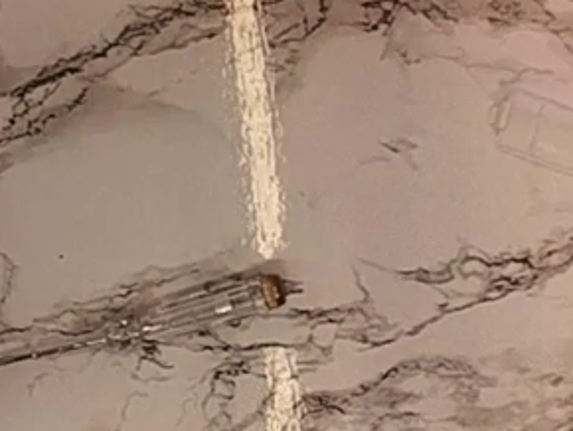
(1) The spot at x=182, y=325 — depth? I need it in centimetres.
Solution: 27.5 centimetres from the camera.
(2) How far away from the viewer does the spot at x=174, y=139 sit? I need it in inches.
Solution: The camera is 10.7 inches from the spot at x=174, y=139.
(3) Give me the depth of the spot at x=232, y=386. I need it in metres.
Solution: Roughly 0.275 metres from the viewpoint.
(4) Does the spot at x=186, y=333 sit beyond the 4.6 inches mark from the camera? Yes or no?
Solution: yes
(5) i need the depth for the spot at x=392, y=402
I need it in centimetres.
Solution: It's roughly 27.1 centimetres from the lens.
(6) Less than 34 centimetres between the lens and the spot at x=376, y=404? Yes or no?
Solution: yes
